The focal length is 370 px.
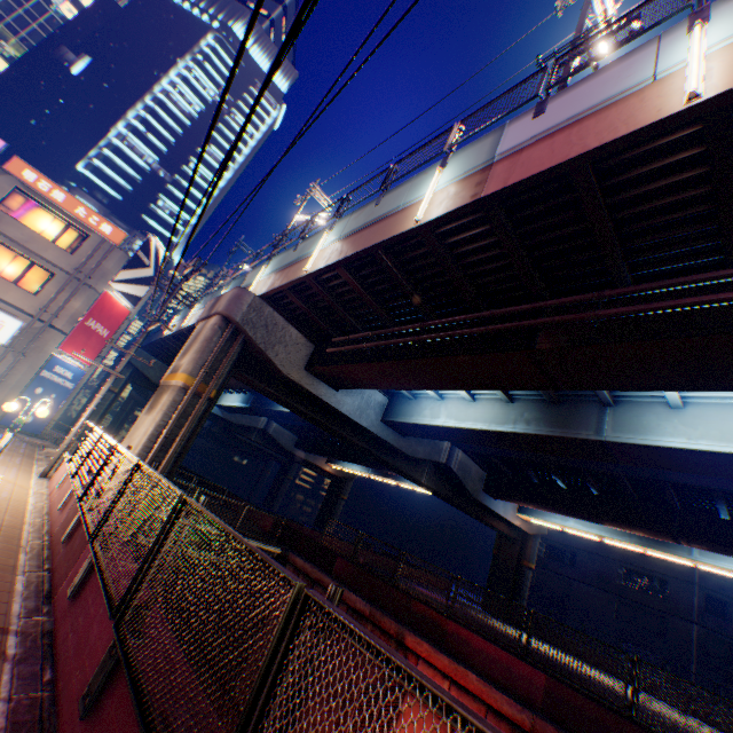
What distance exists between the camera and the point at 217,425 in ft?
182

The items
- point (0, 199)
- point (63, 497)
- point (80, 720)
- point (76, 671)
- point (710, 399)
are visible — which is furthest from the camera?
point (0, 199)

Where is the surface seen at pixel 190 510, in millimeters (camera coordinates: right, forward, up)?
(-1759, 3668, -1439)

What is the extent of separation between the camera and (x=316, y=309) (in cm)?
1520

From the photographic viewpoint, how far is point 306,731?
508 inches

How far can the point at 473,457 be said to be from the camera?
82.7 feet

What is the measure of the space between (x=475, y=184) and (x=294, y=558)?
17288 mm

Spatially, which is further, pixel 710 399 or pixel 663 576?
pixel 663 576

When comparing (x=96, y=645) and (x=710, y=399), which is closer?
(x=96, y=645)

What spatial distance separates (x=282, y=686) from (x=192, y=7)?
78.8 meters

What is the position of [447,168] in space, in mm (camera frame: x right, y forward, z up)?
(2065, 9375, 5054)

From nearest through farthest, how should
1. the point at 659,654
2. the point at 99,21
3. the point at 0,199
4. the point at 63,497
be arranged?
1. the point at 63,497
2. the point at 0,199
3. the point at 659,654
4. the point at 99,21

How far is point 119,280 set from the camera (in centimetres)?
2298

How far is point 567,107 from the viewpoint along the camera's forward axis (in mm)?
7133

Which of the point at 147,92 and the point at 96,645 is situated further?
the point at 147,92

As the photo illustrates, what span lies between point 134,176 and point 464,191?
5512 cm

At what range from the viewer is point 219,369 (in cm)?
1478

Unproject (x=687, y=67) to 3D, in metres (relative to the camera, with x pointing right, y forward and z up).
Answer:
(4.78, 5.46, 4.46)

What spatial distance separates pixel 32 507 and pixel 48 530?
1.84 metres

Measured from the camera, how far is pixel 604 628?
3356 centimetres

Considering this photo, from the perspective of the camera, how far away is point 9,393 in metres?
19.1

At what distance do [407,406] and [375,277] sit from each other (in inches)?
348

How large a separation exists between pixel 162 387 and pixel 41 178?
1536cm
